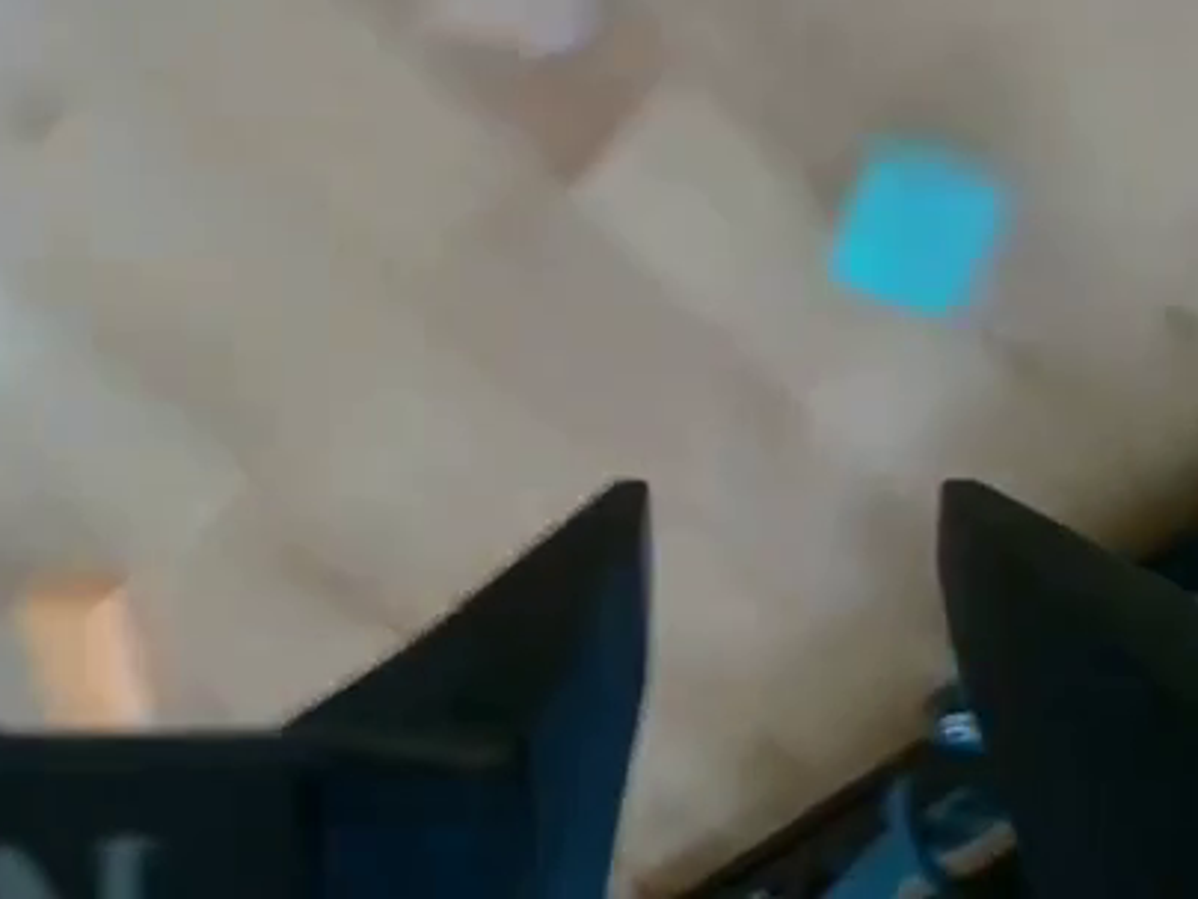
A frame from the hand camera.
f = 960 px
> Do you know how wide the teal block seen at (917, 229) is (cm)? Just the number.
3.9
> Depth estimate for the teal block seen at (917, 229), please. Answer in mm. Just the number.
229
